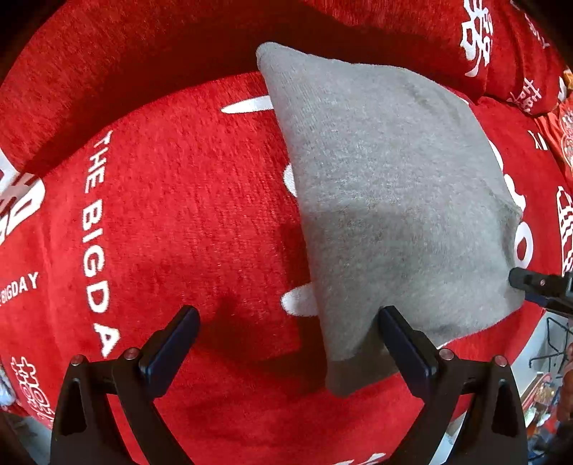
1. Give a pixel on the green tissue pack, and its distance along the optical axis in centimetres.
I can't tell, because I don't see any green tissue pack.
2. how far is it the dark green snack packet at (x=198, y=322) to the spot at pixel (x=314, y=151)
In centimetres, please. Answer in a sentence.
I can't tell, because I don't see any dark green snack packet.
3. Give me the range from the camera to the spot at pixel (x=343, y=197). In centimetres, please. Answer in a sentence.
The picture puts the spot at pixel (x=343, y=197) at a depth of 11.2 cm.
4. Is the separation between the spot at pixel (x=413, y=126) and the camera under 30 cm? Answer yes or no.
yes
